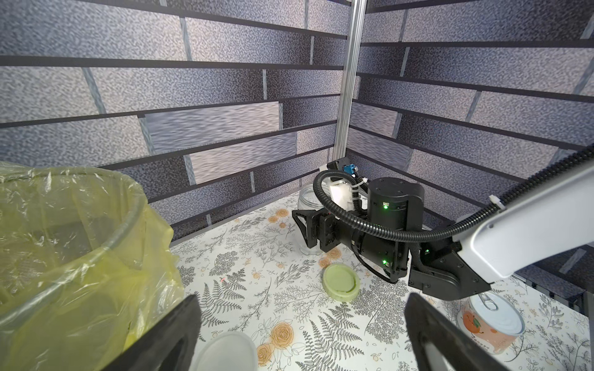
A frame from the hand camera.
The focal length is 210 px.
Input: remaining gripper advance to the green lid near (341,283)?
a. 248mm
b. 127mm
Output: a. 248mm
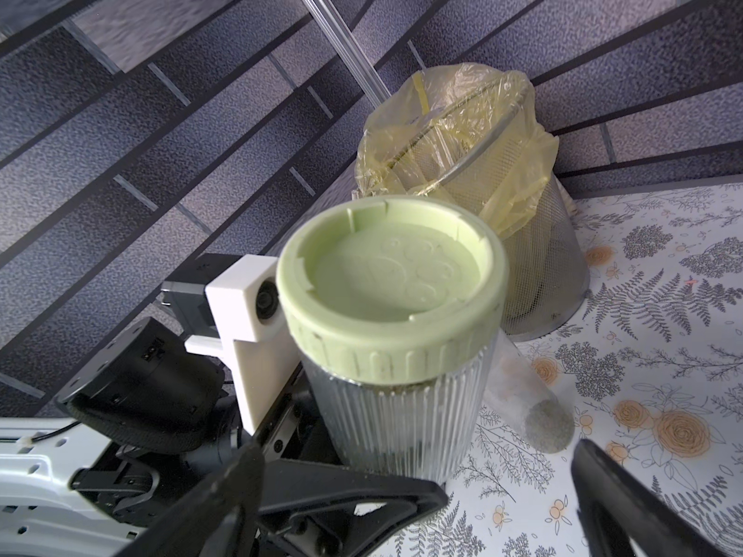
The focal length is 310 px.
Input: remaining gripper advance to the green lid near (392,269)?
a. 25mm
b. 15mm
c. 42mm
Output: c. 42mm
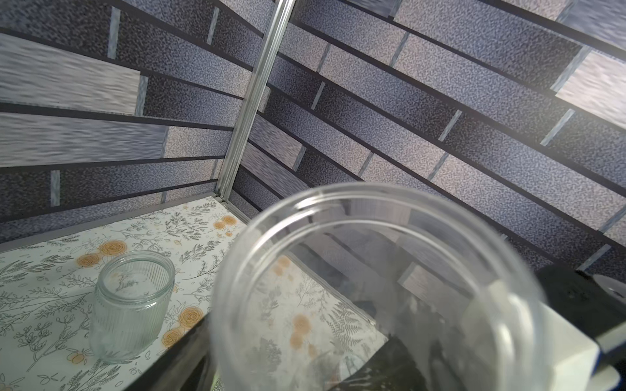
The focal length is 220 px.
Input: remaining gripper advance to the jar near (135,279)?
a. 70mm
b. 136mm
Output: b. 136mm
